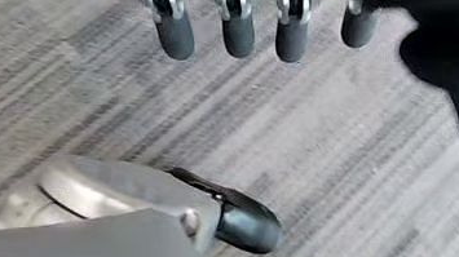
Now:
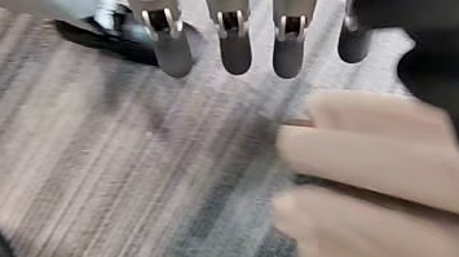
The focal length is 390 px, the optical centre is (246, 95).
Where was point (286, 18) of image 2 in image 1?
on the gripper
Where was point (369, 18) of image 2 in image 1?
on the gripper
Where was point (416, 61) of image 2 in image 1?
on the gripper
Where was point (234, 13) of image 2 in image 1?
on the gripper
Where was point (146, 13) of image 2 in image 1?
on the gripper
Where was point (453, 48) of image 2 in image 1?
on the gripper
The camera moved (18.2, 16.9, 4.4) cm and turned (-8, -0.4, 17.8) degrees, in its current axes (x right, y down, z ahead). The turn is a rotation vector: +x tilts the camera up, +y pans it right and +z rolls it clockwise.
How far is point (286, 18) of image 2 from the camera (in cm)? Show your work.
In image 1: it moves with the camera, so can't triangulate
Depth ~ 15.7 cm
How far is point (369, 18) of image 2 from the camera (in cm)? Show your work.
In image 1: it moves with the camera, so can't triangulate
Depth ~ 6.8 cm
